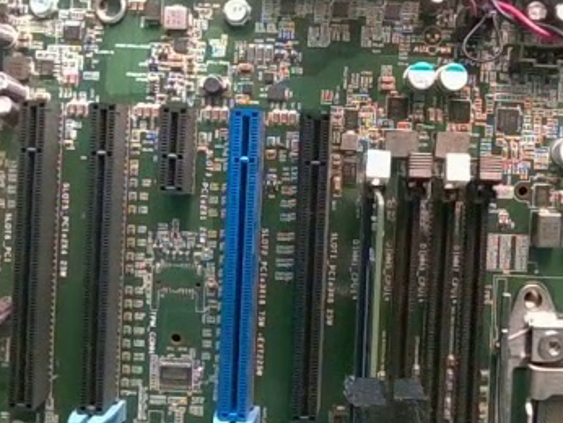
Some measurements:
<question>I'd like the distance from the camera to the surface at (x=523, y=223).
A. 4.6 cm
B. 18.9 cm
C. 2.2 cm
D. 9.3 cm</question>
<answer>B</answer>
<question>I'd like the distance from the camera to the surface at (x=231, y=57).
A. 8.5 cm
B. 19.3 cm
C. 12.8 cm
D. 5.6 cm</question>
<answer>B</answer>
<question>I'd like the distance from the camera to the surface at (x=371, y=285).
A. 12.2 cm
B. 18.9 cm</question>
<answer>B</answer>
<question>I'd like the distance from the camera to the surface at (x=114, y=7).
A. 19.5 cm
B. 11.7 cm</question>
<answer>A</answer>
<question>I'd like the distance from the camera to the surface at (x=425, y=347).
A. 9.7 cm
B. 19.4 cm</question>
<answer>B</answer>
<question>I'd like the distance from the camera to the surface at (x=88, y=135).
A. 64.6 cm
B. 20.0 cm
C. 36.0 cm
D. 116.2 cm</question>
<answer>B</answer>
